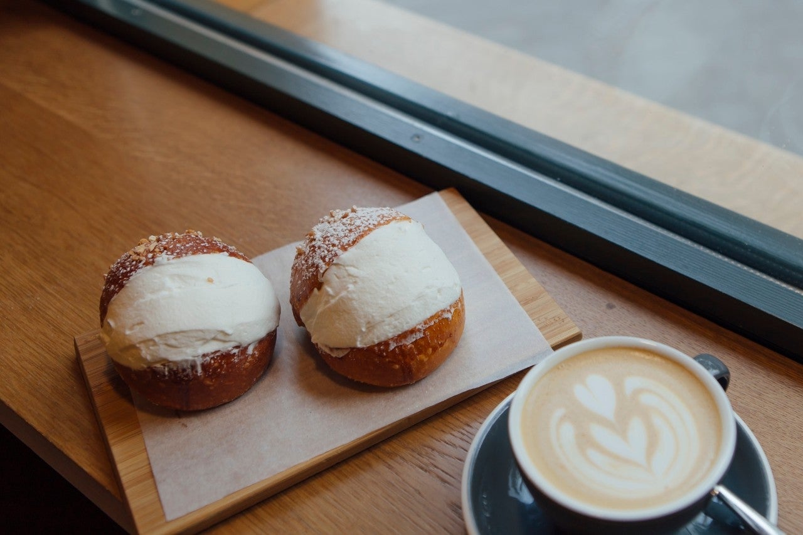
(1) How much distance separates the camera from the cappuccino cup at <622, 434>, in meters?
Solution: I'd say 0.436 meters.
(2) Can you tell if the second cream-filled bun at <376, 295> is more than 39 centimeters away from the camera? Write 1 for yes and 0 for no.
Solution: 1
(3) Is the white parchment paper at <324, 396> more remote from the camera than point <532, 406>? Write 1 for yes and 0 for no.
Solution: 1
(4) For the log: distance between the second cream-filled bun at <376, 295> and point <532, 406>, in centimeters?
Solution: approx 9.7 centimeters
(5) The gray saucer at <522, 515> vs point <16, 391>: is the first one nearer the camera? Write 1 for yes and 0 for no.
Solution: 1
